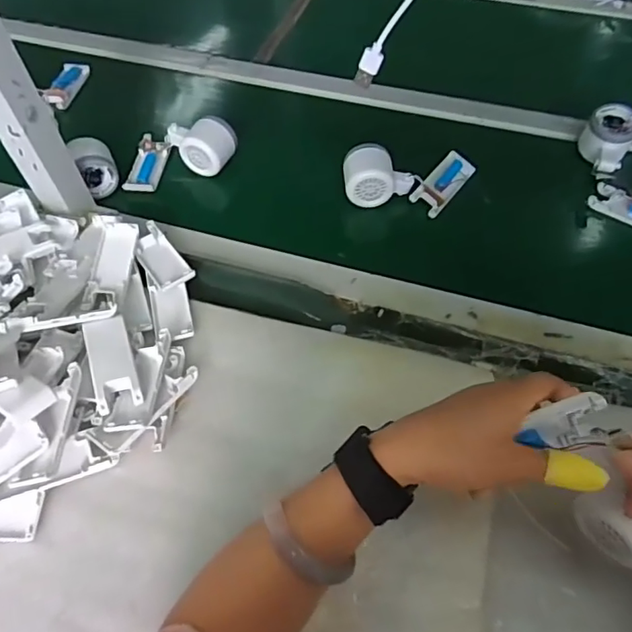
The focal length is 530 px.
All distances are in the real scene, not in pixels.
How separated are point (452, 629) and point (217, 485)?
0.210 meters

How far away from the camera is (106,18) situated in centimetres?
120.4

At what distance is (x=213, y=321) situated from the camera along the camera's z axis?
0.552m

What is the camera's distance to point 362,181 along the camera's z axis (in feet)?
2.048

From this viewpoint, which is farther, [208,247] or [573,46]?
[573,46]

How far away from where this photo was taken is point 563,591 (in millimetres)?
415

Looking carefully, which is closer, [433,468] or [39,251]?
[433,468]

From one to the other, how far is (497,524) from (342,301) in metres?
0.258

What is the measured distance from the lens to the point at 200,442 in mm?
470

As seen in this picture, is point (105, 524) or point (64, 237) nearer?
point (105, 524)

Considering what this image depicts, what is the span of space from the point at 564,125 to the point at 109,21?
103.3cm

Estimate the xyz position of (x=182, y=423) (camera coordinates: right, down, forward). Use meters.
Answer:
(-0.121, 0.097, 0.483)

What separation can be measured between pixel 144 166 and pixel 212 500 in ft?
1.476

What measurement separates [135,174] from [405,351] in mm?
416

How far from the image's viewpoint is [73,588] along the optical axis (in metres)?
0.419

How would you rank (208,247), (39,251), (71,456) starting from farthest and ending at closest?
(208,247)
(39,251)
(71,456)

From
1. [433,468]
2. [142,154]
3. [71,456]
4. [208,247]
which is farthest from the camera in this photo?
[142,154]

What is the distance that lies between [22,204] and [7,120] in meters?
0.105

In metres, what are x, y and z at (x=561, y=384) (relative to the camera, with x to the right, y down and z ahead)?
(0.166, 0.046, 0.361)

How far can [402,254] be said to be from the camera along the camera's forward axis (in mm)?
690

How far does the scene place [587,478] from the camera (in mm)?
316

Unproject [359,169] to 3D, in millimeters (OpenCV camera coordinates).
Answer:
(51, -172, 629)

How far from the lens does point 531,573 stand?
419mm
